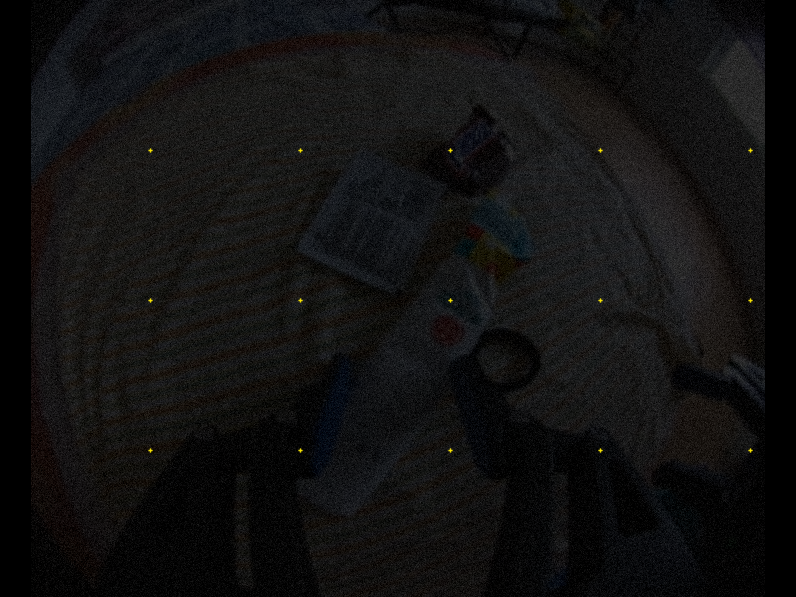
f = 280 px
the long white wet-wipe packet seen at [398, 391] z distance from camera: 114 millimeters
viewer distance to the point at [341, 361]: 109 millimeters
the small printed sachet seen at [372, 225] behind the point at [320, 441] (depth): 77 millimeters
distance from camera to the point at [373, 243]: 144 millimeters
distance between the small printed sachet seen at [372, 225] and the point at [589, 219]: 192 millimeters
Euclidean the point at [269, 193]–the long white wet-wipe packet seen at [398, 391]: 129 millimeters
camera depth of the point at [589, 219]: 203 millimeters
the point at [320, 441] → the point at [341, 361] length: 42 millimeters
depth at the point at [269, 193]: 147 millimeters
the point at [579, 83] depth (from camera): 1197 millimeters
